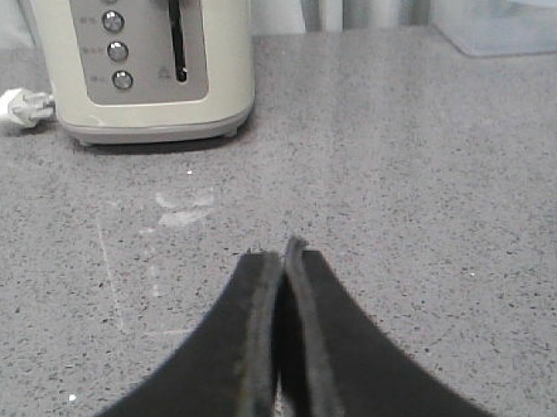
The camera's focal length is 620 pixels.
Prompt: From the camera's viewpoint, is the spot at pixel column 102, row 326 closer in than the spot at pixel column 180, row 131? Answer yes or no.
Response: yes

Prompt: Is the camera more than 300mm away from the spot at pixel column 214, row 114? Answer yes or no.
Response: yes

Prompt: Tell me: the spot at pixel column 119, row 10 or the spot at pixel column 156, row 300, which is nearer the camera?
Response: spot at pixel column 156, row 300

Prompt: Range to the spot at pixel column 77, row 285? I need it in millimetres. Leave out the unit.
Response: 345

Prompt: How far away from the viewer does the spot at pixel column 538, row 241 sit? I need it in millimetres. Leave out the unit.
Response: 367

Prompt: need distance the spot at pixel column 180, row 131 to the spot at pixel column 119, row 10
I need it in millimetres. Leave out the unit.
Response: 95

